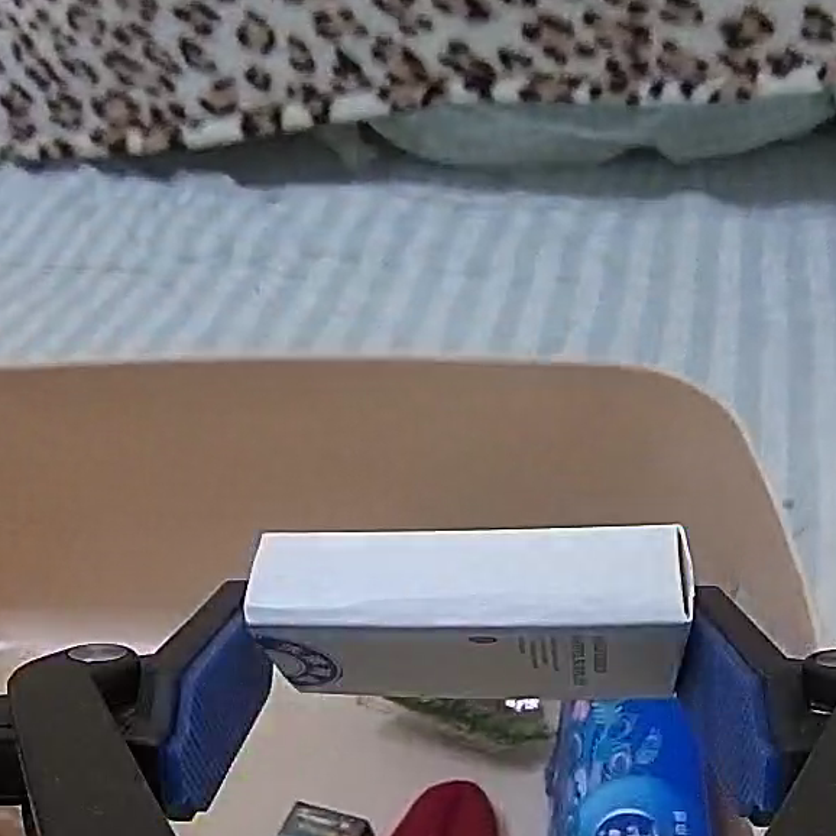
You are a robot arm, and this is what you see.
- Any white rectangular box in view? Reply YES or NO.
- YES.
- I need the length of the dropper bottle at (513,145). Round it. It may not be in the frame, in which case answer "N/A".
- N/A
